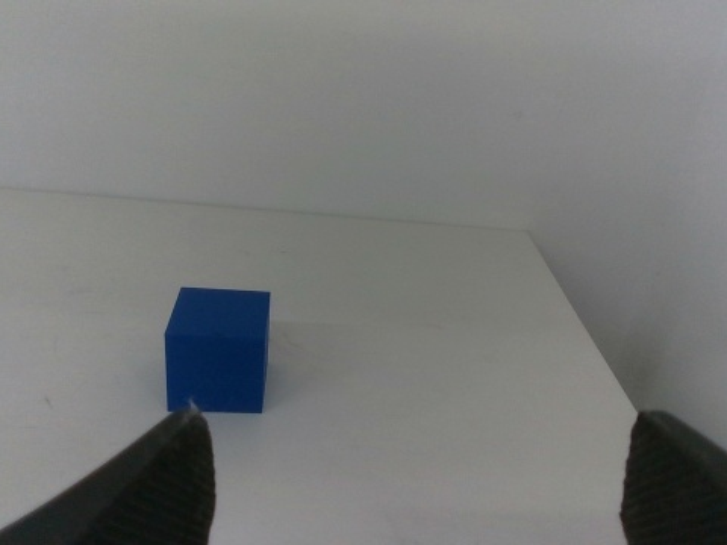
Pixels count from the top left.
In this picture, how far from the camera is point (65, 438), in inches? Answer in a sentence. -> Point (65, 438) sits about 13.8in away.
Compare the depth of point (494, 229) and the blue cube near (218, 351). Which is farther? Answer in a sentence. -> The farther one is point (494, 229).
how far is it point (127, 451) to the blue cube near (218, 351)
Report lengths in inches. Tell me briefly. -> Estimated: 10.7in.
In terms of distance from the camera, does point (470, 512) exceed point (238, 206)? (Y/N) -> N.
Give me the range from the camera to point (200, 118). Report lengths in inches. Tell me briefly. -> About 24.1in from the camera.
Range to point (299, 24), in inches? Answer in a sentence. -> It's 22.8in away.
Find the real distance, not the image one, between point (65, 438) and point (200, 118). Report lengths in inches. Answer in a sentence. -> I get 13.5in.
